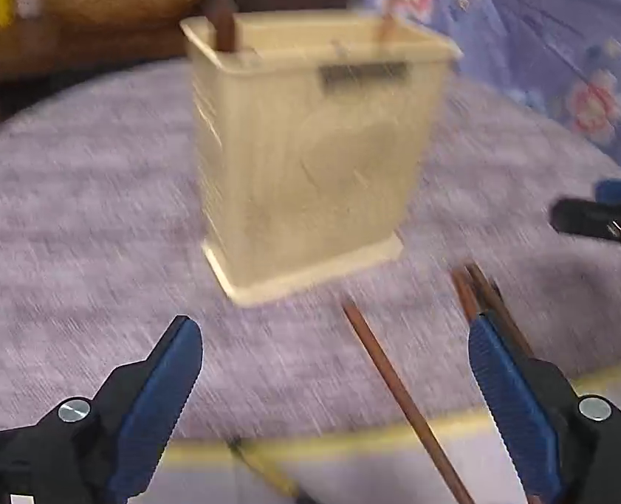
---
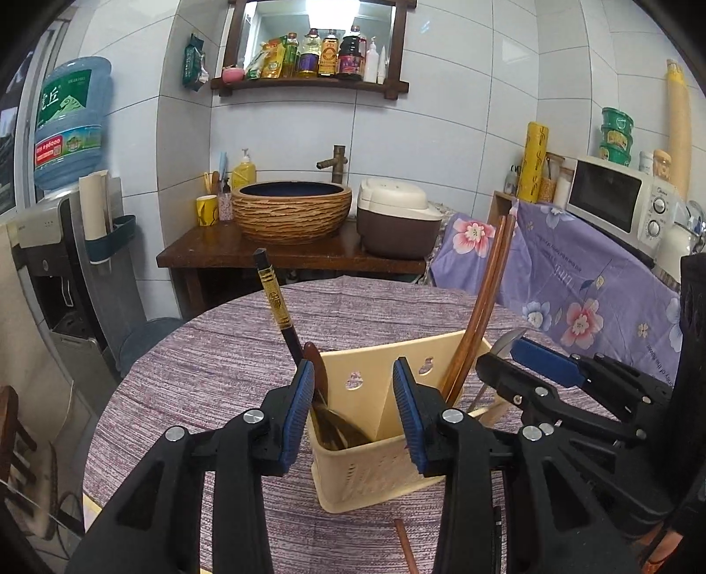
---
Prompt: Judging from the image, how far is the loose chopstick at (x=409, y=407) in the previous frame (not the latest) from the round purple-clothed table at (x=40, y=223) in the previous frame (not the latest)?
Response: roughly 29.7cm

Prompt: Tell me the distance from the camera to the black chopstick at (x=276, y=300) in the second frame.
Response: Around 12.6cm.

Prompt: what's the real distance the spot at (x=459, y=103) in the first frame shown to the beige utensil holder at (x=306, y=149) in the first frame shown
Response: Roughly 39.2cm.

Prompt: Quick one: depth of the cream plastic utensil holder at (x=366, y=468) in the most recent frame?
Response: Roughly 13.4cm.

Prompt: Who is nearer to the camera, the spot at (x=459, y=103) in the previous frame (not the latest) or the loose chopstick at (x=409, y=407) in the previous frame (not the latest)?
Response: It looks like the loose chopstick at (x=409, y=407) in the previous frame (not the latest) is nearer.

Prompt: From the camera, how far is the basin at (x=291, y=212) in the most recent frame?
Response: Roughly 66.1cm.

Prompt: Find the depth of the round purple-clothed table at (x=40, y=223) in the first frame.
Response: It's about 31.4cm away.

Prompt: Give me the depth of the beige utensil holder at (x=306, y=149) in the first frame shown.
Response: The camera is 22.2cm from the beige utensil holder at (x=306, y=149) in the first frame shown.

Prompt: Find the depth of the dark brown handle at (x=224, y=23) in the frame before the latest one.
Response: I'd estimate 21.3cm.

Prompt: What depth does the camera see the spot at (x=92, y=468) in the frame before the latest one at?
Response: The camera is 6.8cm from the spot at (x=92, y=468) in the frame before the latest one.

